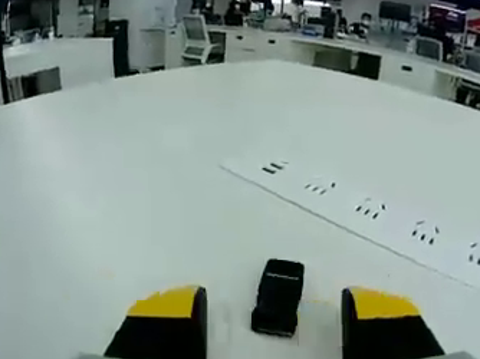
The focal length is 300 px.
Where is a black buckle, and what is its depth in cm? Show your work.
Pixel: (278, 296)
Endpoints: (257, 294), (299, 301)
Size in pixels = √((299 - 257)² + (301 - 294)²) = 43 px
Physical size ≈ 1.9 cm
Distance = focal length · physical size / size in pixels = 300 · 1.9 / 43 = 13.3 cm
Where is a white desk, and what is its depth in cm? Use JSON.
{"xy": [30, 249], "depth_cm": 13.7}
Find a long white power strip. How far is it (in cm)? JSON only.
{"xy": [397, 234], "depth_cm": 19.1}
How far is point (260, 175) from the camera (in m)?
0.253
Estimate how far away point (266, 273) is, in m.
0.138
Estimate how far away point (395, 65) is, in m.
1.967
